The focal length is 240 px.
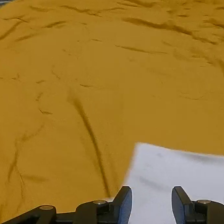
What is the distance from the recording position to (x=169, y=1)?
1.027m

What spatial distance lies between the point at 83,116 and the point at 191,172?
0.157 m

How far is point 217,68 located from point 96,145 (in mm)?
357

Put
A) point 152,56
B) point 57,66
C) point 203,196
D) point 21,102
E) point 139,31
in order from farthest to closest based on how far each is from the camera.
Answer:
1. point 139,31
2. point 152,56
3. point 57,66
4. point 21,102
5. point 203,196

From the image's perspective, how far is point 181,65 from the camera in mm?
491

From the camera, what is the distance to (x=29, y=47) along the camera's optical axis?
526 mm

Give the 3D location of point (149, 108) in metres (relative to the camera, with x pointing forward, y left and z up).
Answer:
(0.345, -0.053, 0.006)

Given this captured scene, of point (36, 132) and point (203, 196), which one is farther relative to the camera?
point (36, 132)

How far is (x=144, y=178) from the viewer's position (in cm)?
22.7

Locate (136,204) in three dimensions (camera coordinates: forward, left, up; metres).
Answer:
(0.198, -0.020, -0.080)

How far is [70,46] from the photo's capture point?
0.542m

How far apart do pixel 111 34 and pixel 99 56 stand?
16.1 cm

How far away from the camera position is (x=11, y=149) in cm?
26.1

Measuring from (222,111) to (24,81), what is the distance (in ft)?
1.084

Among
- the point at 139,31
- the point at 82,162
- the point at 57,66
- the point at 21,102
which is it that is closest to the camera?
the point at 82,162

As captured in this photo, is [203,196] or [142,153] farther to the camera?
[142,153]

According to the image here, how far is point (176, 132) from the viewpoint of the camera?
305 mm

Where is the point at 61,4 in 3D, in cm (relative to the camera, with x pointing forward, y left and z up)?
(79.6, 19.2, 38.5)

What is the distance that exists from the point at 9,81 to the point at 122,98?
199mm

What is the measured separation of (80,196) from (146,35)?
0.546 meters

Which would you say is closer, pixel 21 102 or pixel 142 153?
pixel 142 153

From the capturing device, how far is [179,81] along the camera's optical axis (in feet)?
1.400

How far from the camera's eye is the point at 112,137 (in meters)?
0.287
